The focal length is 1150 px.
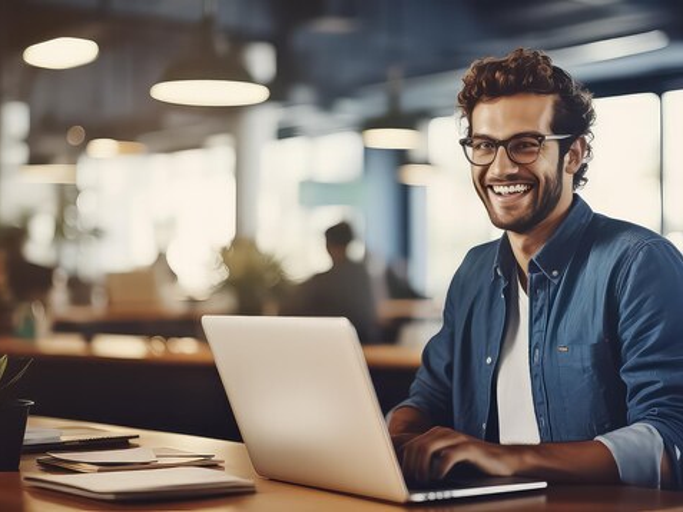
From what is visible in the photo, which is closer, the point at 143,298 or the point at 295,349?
the point at 295,349

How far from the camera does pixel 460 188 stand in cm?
1013

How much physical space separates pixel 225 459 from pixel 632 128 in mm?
5984

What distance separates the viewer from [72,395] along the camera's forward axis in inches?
233

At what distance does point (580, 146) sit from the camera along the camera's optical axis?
9.69ft

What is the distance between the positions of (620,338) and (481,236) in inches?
293

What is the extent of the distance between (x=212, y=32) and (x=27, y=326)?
2.35m

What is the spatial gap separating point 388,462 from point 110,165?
34.4 feet

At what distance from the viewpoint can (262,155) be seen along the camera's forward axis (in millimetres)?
11301

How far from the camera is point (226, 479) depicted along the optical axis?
175cm

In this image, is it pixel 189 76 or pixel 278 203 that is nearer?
pixel 189 76

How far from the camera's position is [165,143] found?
11.8m

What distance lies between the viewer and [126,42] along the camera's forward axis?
1102cm

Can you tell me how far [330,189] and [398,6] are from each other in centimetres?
187

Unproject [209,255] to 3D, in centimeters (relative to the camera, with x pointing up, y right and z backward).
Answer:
(1, -127, -1109)

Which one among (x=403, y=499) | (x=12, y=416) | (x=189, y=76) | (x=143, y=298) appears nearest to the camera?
(x=403, y=499)

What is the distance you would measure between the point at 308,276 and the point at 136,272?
1.65 meters

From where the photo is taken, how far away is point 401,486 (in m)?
1.58

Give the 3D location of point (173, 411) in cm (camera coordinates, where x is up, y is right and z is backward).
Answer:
(-74, -80, -549)

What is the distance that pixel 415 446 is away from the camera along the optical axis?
1753 mm

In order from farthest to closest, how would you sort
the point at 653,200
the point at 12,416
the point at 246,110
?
the point at 246,110 > the point at 653,200 > the point at 12,416

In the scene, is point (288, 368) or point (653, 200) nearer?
point (288, 368)

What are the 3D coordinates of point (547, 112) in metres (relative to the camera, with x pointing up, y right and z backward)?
(0.37, 0.53, -2.92)
